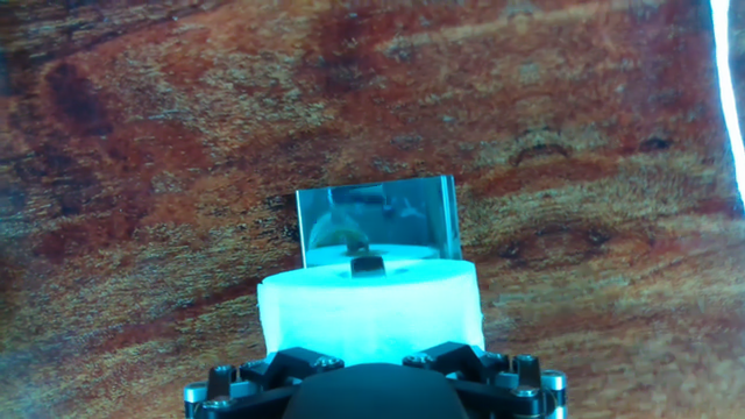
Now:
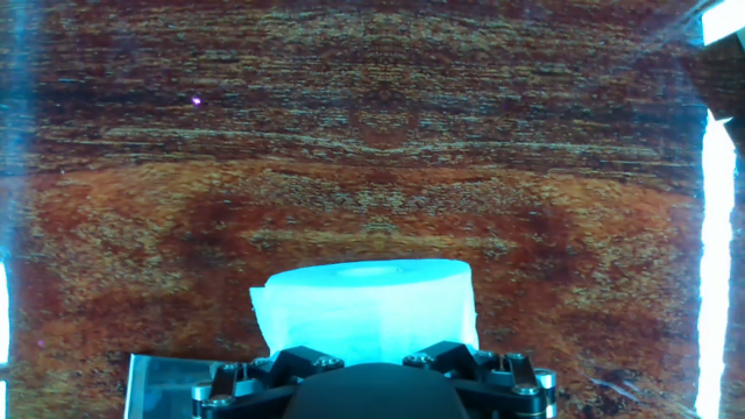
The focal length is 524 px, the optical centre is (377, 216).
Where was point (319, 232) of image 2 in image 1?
[457, 29]
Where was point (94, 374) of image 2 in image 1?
[258, 223]
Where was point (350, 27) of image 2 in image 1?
out of view
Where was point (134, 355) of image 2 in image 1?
[295, 194]
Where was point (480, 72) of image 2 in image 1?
out of view
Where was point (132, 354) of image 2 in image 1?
[292, 195]
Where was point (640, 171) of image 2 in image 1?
out of view
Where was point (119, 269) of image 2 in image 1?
[259, 110]
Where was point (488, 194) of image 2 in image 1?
out of view
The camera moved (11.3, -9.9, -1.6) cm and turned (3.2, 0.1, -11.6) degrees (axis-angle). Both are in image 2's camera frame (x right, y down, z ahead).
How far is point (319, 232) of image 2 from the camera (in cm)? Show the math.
In image 1: (457, 29)
Lens distortion: small
Without the rotation = (457, 29) rotated by (-3.2, -0.1, 11.6) degrees = (487, 81)
Parallax in x = 487 - 319 = 168 px
Pixels from centre = 487 - 377 = 110 px
Depth = (focal length · move right - pixels from centre · move ahead) / parallax = (524 · 11.3 - 110 · (-1.6)) / 168 = (5921.2 - (-176)) / 168 = 6097.2 / 168 = 36.3 cm
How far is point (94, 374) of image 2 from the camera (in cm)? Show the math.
In image 1: (258, 223)
Lens distortion: small
Without the rotation = (258, 223) rotated by (-3.2, -0.1, 11.6) degrees = (255, 228)
Parallax in x = 255 - 94 = 161 px
Pixels from centre = 255 - 377 = -122 px
Depth = (focal length · move right - pixels from centre · move ahead) / parallax = (524 · 11.3 - (-122) · (-1.6)) / 161 = (5921.2 - 195.2) / 161 = 5726 / 161 = 35.6 cm
